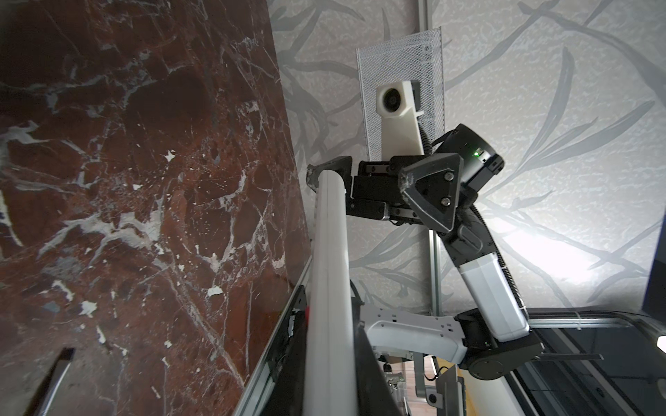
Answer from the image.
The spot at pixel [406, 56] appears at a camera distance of 518 mm.
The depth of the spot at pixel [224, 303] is 310 mm.
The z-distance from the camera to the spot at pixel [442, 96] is 506 mm.
